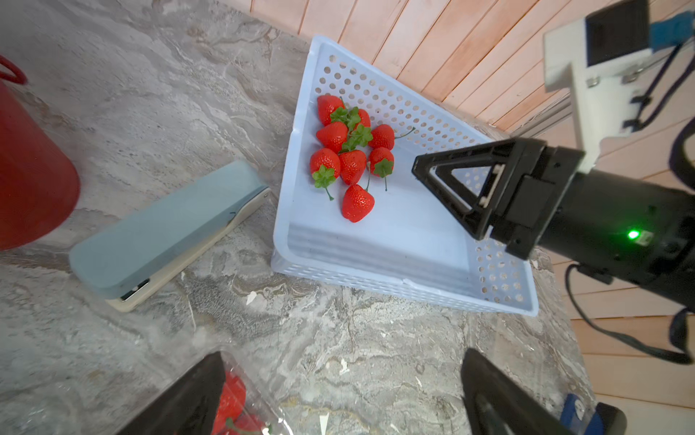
lateral correction for the grey-blue stapler at (165, 234): left 4.8 inches
